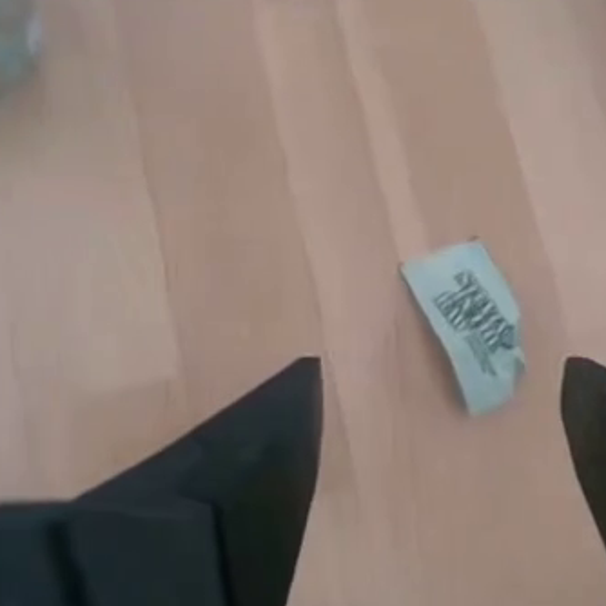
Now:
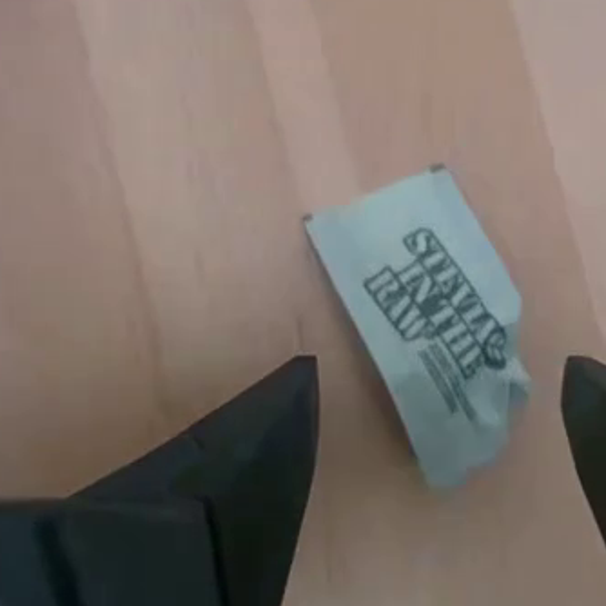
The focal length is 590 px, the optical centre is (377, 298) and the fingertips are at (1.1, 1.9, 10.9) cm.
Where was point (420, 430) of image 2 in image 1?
[467, 380]
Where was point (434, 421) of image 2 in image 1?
[474, 376]
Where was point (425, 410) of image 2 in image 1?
[469, 369]
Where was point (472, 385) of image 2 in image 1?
[494, 357]
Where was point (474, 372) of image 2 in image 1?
[495, 350]
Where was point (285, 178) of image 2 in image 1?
[389, 242]
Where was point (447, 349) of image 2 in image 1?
[480, 336]
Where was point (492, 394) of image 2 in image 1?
[505, 363]
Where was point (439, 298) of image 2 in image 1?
[475, 309]
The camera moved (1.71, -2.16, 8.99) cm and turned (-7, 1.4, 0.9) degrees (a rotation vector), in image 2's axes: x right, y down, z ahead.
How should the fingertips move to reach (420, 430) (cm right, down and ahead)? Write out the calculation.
Match in image 1: (467, 380)
Lens distortion: small
Corrected for the turn = (467, 380) rotated by (7, -1.4, -0.9) degrees = (452, 306)
Disparity in y = 306 - 430 = -124 px
Pixels from centre = 306 - 298 = 8 px
Depth = (focal length × move down - pixels from centre × move ahead) / disparity = (590 × (-2.16) - 8 × 8.99) / (-124) = (-1274.4 - 71.92) / (-124) = -1346.32 / (-124) = 10.9 cm
Right of the camera = (x - centre x) × depth / focal length = (420 - 377) × 10.9 / 590 = 0.8 cm
Down from the camera = (y - centre y) × depth / focal length = (430 - 298) × 10.9 / 590 = 2.4 cm
From the fingertips = (right, down, depth) - fingertips = (0.8, 2.4, 10.9) - (1.1, 1.9, 10.9) = (-0.3, 0.5, 0.0) cm
Is that point where the fingertips would close? yes
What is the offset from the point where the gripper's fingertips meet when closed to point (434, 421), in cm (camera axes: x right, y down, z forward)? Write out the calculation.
Match in image 1: (474, 376)
Lens distortion: small
Corrected for the turn = (474, 376) rotated by (7, -1.4, -0.9) degrees = (459, 302)
Disparity in y = 302 - 421 = -119 px
Pixels from centre = 302 - 298 = 4 px
Depth = (focal length × move down - pixels from centre × move ahead) / disparity = (590 × (-2.16) - 4 × 8.99) / (-119) = (-1274.4 - 35.96) / (-119) = -1310.36 / (-119) = 11.0 cm
Right of the camera = (x - centre x) × depth / focal length = (434 - 377) × 11.0 / 590 = 1.1 cm
Down from the camera = (y - centre y) × depth / focal length = (421 - 298) × 11.0 / 590 = 2.3 cm
From the fingertips = (right, down, depth) - fingertips = (1.1, 2.3, 11.0) - (1.1, 1.9, 10.9) = (0.0, 0.4, 0.1) cm
Is that point where the fingertips would close? yes
